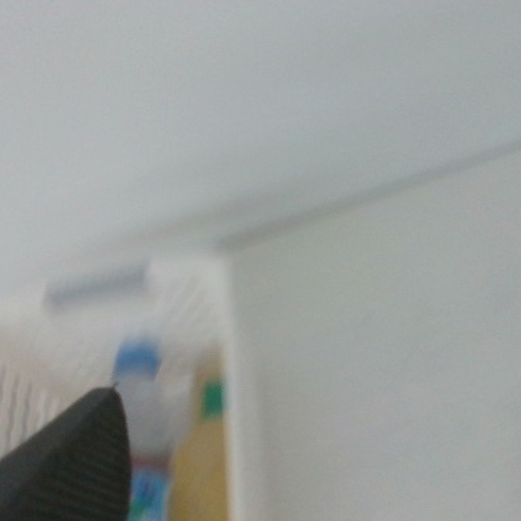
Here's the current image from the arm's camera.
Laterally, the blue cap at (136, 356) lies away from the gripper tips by 14 centimetres left.
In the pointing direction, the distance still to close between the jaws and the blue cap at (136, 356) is 37 centimetres.
